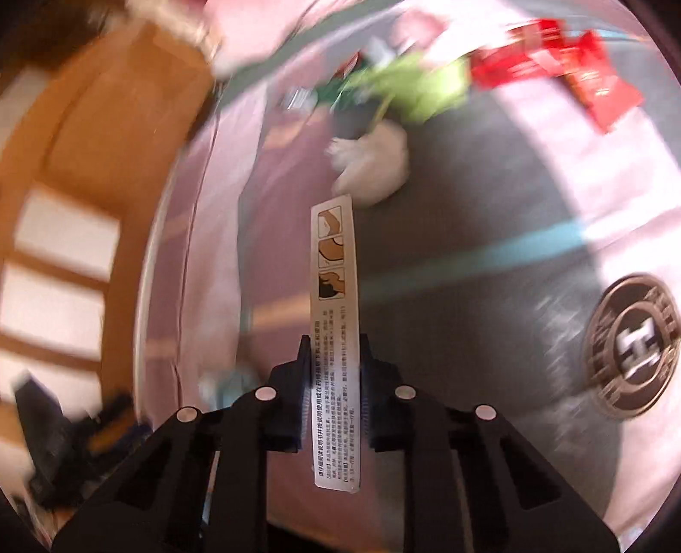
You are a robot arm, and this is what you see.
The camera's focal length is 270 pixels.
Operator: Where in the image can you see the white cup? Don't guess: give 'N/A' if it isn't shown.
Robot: N/A
Operator: Which lies at the greater depth: pixel (494, 396) or pixel (421, 373)?
Robot: Pixel (421, 373).
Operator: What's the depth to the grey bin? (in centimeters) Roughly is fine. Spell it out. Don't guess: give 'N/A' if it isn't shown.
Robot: N/A
Operator: Camera distance of the flat printed carton? (in centimeters) Roughly is fine. Spell it out. Don't guess: give 'N/A' if it isn't shown.
Robot: Twelve centimetres.
